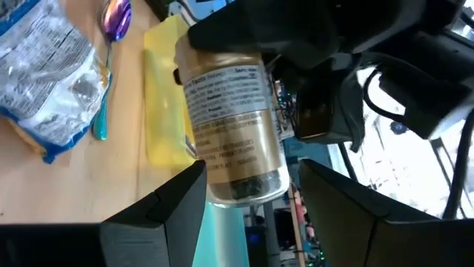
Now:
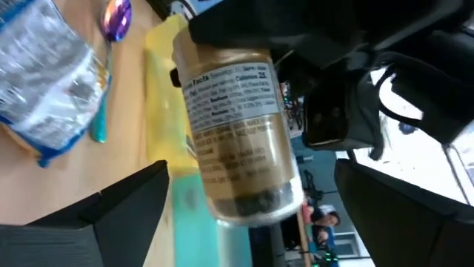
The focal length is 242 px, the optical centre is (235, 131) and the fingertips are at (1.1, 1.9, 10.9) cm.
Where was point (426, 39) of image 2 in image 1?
[413, 40]
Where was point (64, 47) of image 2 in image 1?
[68, 46]
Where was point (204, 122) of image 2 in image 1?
[202, 117]
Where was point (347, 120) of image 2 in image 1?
[332, 115]
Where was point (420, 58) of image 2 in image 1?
[402, 59]
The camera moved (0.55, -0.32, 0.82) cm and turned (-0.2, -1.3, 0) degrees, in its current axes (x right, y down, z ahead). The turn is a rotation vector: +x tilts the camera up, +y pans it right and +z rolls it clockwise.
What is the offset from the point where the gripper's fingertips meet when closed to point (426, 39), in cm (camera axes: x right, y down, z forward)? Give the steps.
Same point in image 1: (413, 40)
Lens distortion: small
With the camera's turn undone = (413, 40) rotated by (0.2, 1.3, 0) degrees = (422, 37)
Parallax in x = 422 - 426 = -4 px, too small to triangulate
Estimated depth ≈ 17.3 cm
Right of the camera ≈ 13.9 cm
Down from the camera ≈ -6.7 cm
Offset = (right, down, depth) - fingertips = (13.9, -6.7, 17.3) - (1.1, 1.9, 10.9) = (12.8, -8.6, 6.4) cm
Between the fingers? no
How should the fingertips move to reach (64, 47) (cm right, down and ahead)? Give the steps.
Same point in image 1: (68, 46)
Lens distortion: small
With the camera's turn undone = (68, 46) rotated by (0.2, 1.3, 0) degrees = (76, 46)
Parallax in x = 76 - 64 = 12 px
Pixels from centre = 76 - 235 = -159 px
Depth = (focal length * move right - pixels from centre * move ahead) / parallax = (242 * 0.55 - (-159) * 0.82) / 12 = (133.1 - (-130.38)) / 12 = 263.48 / 12 = 22.0 cm
Right of the camera ≈ -15.8 cm
Down from the camera ≈ -7.7 cm
Offset = (right, down, depth) - fingertips = (-15.8, -7.7, 22.0) - (1.1, 1.9, 10.9) = (-16.9, -9.6, 11.1) cm
Between the fingers? no
